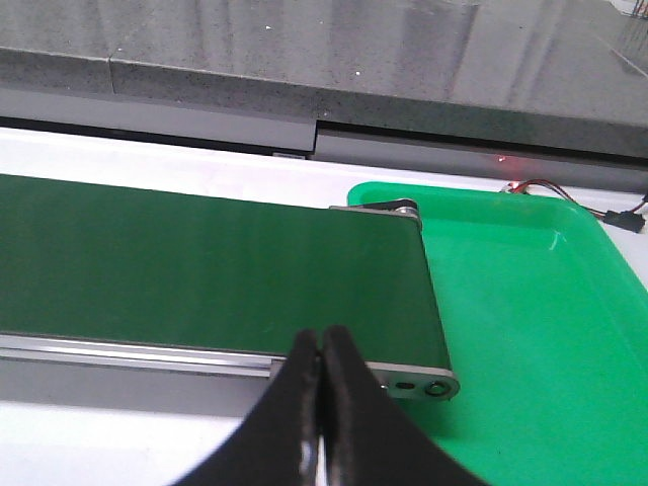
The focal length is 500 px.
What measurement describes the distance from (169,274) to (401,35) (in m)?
0.522

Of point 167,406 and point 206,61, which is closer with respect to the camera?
point 167,406

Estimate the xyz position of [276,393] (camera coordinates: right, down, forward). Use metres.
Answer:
(-0.007, 0.027, 0.084)

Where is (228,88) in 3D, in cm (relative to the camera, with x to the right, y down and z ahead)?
(-9.9, -15.3, 53.5)

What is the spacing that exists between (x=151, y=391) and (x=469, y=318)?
0.853ft

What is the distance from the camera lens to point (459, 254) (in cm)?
49.4

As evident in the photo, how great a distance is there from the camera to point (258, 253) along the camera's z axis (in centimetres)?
36.1

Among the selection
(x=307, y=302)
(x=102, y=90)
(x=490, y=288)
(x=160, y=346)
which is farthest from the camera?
(x=102, y=90)

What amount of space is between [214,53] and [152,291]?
1.126 ft

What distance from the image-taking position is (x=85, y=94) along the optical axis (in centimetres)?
54.3

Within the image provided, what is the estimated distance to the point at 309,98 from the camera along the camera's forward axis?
21.36 inches

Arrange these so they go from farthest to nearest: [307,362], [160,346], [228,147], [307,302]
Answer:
[228,147]
[307,302]
[160,346]
[307,362]

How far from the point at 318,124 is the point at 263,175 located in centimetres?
8.8

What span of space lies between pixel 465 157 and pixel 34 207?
455 mm

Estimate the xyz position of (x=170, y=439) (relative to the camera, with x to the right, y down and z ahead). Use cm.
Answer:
(-9.5, 13.2, 31.9)

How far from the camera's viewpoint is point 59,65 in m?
0.517

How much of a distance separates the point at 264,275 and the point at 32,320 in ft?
0.461

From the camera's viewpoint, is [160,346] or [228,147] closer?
[160,346]

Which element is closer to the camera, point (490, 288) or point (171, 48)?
point (490, 288)

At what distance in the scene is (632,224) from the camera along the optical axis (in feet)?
1.869

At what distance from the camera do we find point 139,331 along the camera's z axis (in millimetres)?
297

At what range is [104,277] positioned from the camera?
32.5cm

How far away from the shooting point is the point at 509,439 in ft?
1.131
